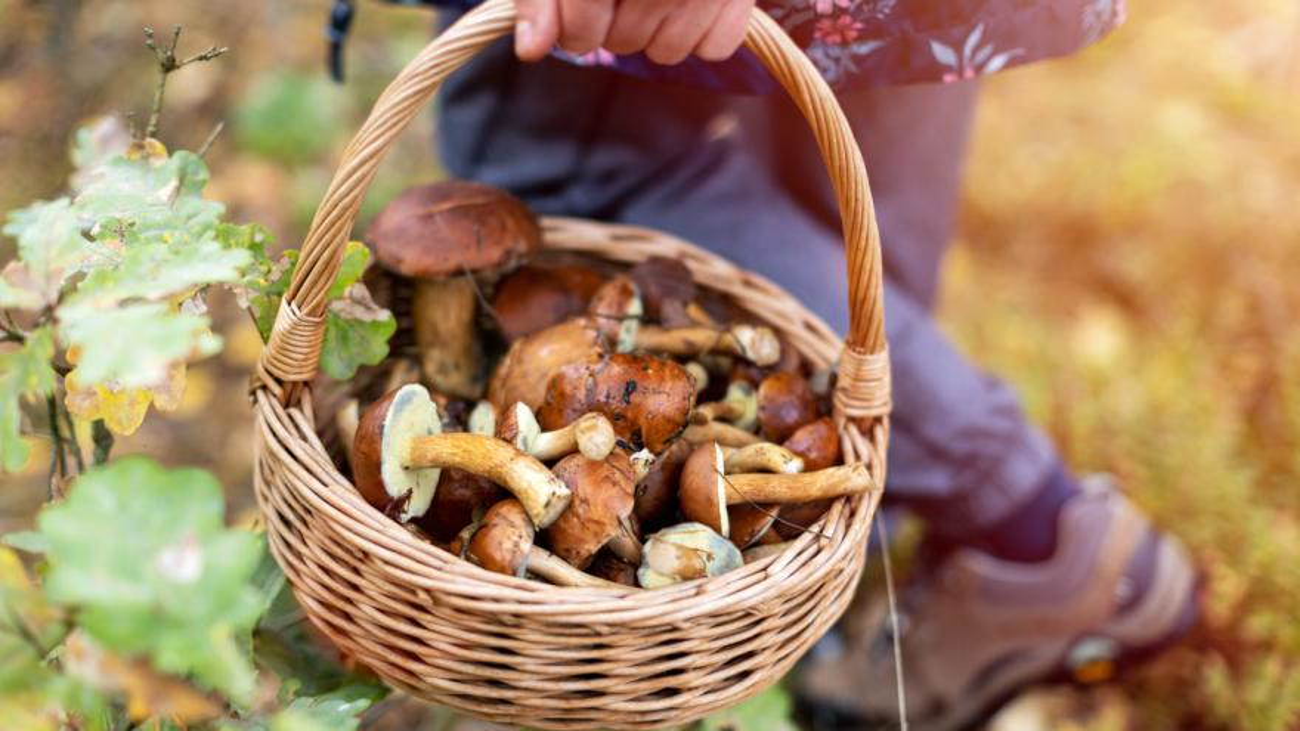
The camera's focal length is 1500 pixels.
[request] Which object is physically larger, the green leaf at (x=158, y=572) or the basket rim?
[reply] basket rim
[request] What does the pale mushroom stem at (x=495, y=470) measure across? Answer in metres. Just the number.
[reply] 0.018
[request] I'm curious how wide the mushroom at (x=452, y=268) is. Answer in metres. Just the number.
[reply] 0.088
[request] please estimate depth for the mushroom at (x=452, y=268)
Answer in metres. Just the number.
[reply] 0.800
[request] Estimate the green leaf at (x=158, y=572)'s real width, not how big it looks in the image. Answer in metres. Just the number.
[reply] 0.064
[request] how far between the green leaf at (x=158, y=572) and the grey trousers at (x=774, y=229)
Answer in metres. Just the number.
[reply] 0.558
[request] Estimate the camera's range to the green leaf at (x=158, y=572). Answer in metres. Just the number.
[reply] 0.537
